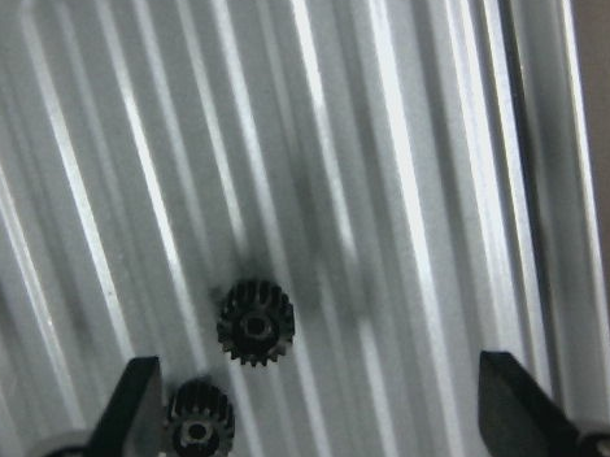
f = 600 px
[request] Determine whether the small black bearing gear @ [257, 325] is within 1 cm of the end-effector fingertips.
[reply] No.
